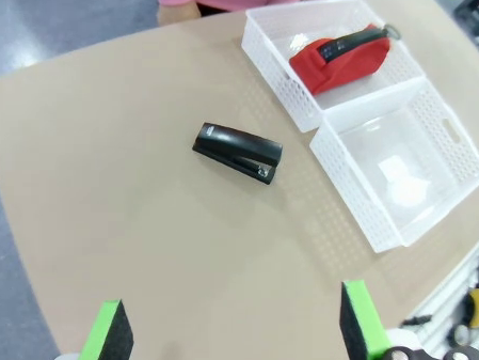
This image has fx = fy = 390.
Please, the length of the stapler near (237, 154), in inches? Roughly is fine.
Around 4 in long.

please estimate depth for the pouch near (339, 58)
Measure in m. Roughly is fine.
0.54 m, roughly.

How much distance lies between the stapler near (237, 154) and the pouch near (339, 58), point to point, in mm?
About 231 mm apart.

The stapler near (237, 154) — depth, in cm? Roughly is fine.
50 cm or so.

